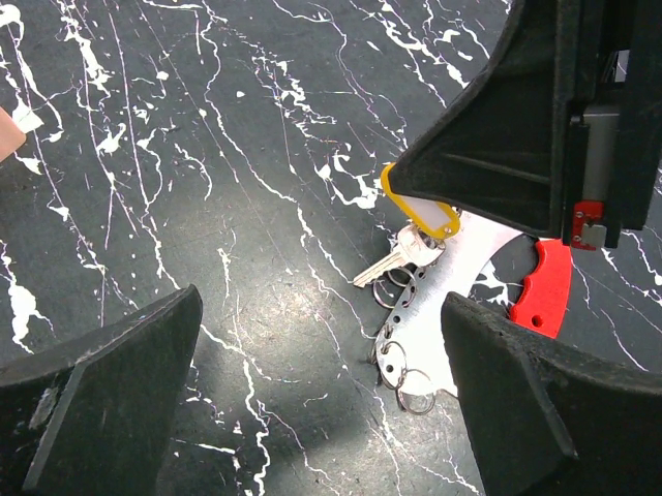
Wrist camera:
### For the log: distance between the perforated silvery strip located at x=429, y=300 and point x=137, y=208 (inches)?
6.7 inches

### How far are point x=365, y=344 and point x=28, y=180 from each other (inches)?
8.0 inches

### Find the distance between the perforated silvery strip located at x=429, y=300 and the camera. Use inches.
9.1 inches

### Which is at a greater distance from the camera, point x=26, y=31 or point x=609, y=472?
point x=26, y=31

